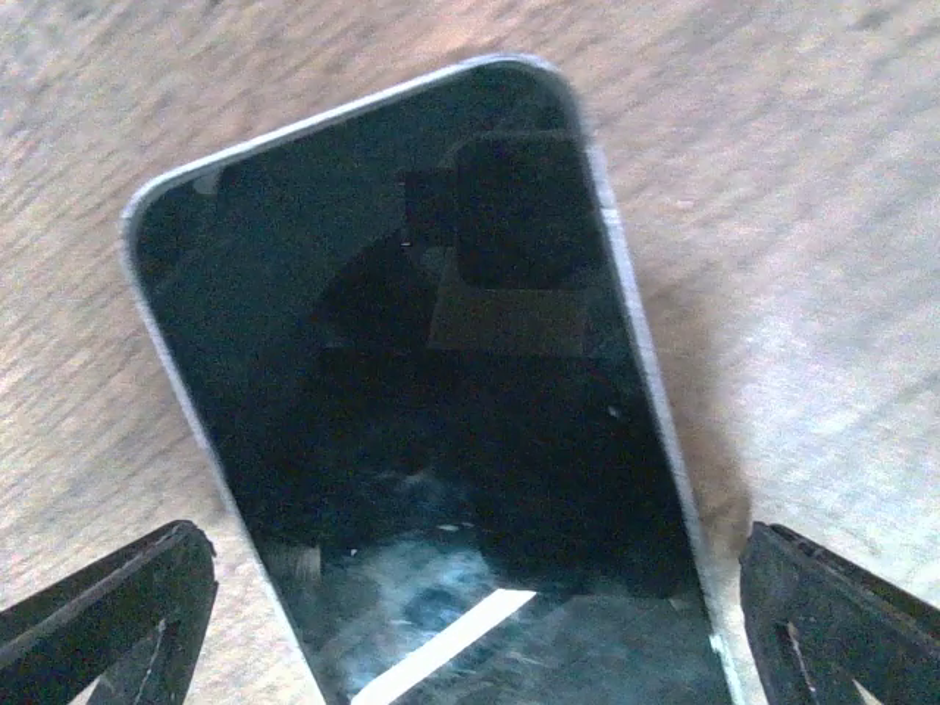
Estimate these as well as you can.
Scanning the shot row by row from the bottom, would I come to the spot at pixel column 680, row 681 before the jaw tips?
yes
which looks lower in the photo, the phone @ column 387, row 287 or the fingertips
the fingertips
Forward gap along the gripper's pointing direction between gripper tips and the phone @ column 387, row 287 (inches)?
0.6
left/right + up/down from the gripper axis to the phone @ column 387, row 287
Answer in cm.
left 1.5; up 4.2
